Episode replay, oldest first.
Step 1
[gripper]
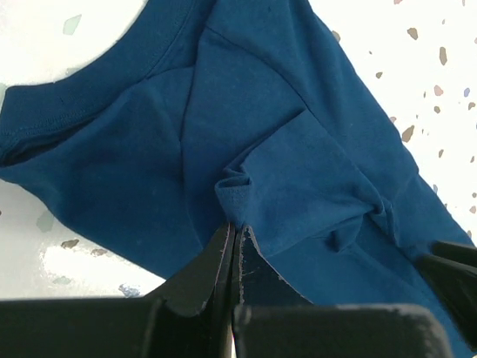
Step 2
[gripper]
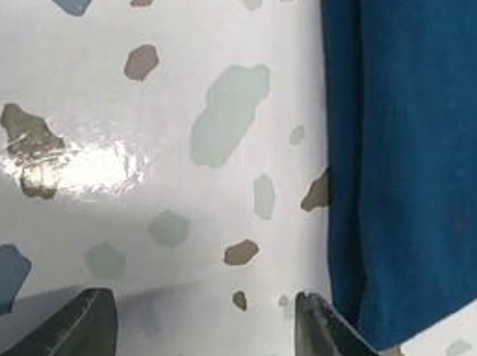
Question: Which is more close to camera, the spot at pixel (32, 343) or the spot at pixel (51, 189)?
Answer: The spot at pixel (32, 343), by the look of it.

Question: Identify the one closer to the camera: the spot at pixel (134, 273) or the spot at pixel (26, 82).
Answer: The spot at pixel (26, 82) is in front.

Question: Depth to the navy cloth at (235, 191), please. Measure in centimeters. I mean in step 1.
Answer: 15.1cm or so.

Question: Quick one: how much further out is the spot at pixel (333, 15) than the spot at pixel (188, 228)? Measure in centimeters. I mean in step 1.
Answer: Roughly 5.4cm farther from the camera.

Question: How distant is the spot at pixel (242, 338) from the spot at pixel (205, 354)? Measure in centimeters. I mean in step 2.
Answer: Just about 1.2cm.

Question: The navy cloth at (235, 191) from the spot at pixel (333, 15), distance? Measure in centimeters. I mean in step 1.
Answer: They're about 19.5cm apart.

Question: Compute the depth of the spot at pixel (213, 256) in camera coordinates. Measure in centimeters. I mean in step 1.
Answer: Maybe 10.4cm.

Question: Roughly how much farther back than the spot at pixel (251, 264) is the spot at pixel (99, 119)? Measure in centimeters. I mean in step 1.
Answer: By about 7.9cm.

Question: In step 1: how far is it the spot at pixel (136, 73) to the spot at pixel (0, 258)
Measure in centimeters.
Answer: ~11.9cm

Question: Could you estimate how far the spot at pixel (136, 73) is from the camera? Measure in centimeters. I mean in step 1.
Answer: Its depth is about 19.3cm.

